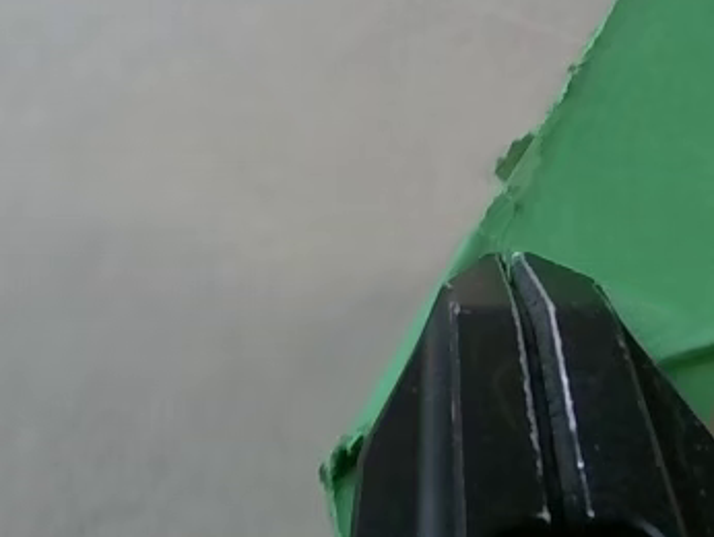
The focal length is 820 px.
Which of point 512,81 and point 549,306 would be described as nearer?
point 549,306

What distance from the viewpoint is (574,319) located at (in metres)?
0.076

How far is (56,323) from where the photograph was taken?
114 millimetres

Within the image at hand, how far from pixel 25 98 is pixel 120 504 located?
0.064 m

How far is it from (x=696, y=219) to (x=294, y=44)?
6.5 centimetres

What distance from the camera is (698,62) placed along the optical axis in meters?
0.114

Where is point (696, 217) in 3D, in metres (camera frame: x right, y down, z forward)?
(0.046, -0.007, 0.105)

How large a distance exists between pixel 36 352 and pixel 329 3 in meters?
0.067

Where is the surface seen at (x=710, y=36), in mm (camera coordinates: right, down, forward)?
(53, -35, 115)

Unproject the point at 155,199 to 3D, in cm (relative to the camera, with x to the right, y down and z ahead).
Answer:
(-2.8, -1.0, 11.9)

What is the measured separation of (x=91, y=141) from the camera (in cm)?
12.4

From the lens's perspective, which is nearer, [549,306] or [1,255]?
[549,306]

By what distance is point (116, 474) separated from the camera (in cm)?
10.6

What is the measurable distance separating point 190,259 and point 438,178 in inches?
1.41

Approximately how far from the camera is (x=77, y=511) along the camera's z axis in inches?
4.12

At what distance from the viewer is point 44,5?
135 mm

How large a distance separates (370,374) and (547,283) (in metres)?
0.029

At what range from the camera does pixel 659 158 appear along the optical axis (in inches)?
4.31

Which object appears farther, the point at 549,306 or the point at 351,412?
the point at 351,412

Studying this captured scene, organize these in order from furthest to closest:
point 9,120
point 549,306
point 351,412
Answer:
point 9,120
point 351,412
point 549,306

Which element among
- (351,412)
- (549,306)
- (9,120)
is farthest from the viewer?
(9,120)

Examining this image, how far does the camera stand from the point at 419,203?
0.370ft
